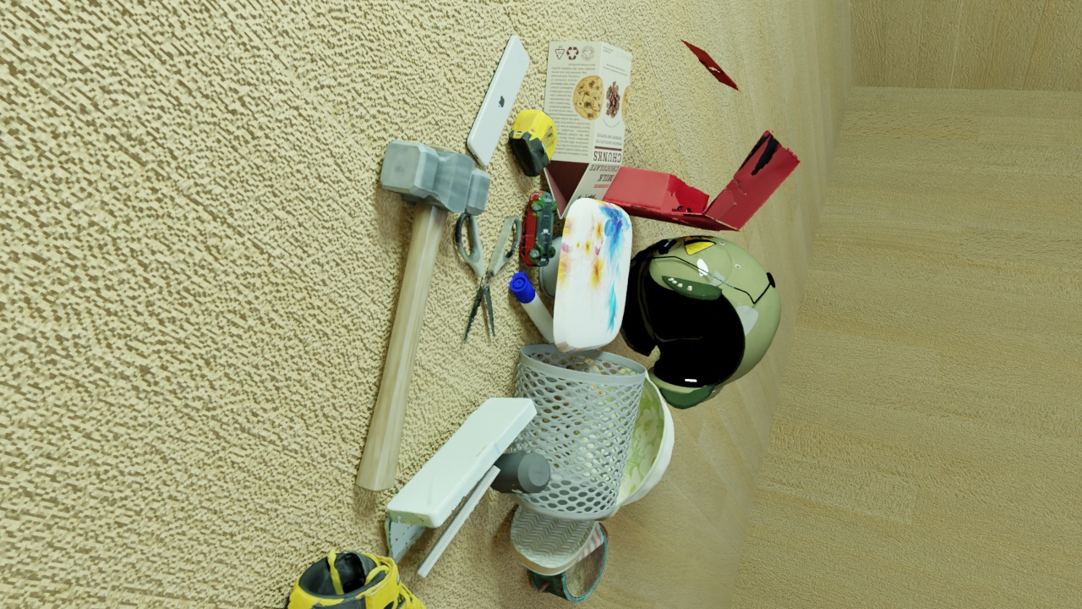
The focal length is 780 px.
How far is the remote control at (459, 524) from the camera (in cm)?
83.8
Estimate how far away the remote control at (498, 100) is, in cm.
83.3
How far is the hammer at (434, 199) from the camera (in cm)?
72.3
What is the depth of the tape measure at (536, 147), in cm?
88.9
